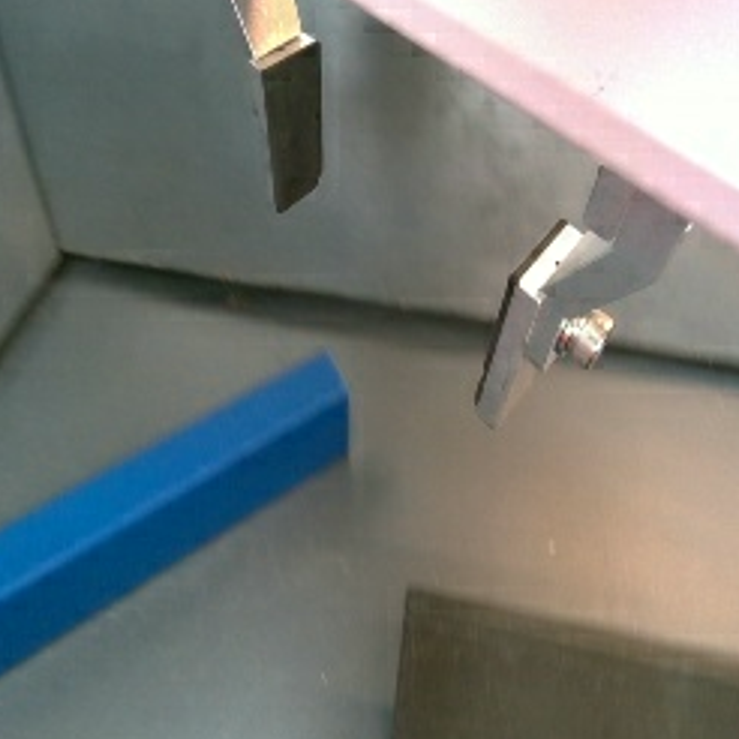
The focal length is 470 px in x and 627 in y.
Depth estimate for the point at x=22, y=704, please.
Roughly 15.1 cm
If I'm looking through this camera, how far away is the point at x=160, y=361?
Roughly 22.8 cm
depth of the point at x=527, y=346
Roughly 11.7 cm
Could you tell me how far apart the point at x=632, y=434 and the point at x=692, y=377 really are?
Roughly 4.7 cm
How far is the point at x=527, y=346 from the point at x=434, y=232?
Roughly 12.7 cm
